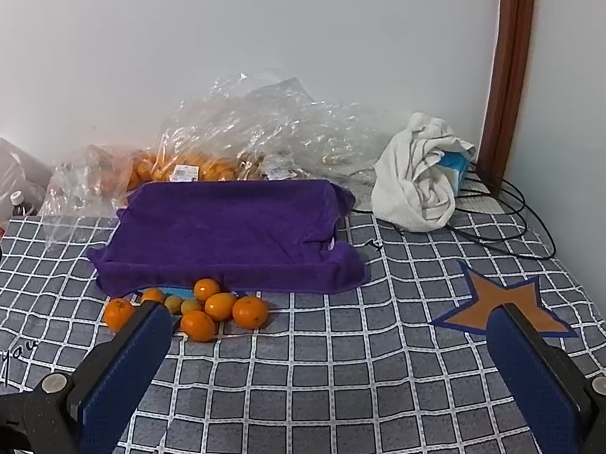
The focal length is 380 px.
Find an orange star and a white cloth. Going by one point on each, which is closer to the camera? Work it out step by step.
Orange star: at (488, 295), depth ≈ 45.6 cm
White cloth: at (414, 194), depth ≈ 54.8 cm
Comparison: 45.6 < 54.8
Closer: orange star
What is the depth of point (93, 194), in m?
0.579
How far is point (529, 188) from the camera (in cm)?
68.0
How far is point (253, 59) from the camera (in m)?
0.669
